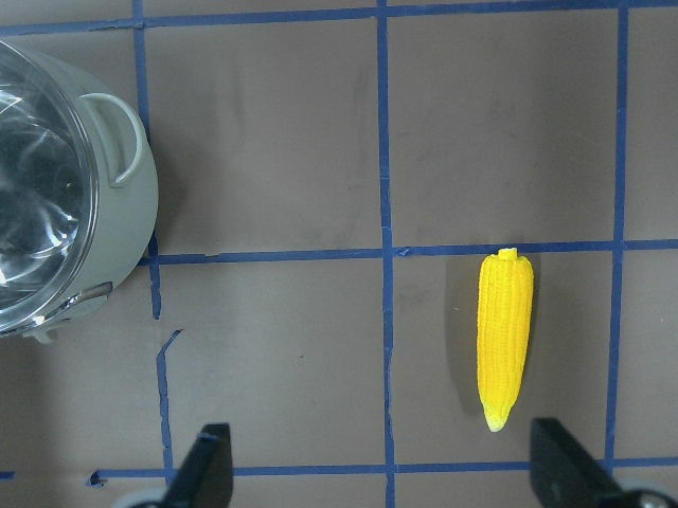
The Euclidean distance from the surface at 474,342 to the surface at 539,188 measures 171 mm.
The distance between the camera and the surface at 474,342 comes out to 515 mm.
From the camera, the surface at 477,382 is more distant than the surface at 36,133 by 75 mm.
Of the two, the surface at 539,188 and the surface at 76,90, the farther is the surface at 539,188.
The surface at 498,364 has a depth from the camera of 477 mm.
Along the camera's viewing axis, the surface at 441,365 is 519 mm out.
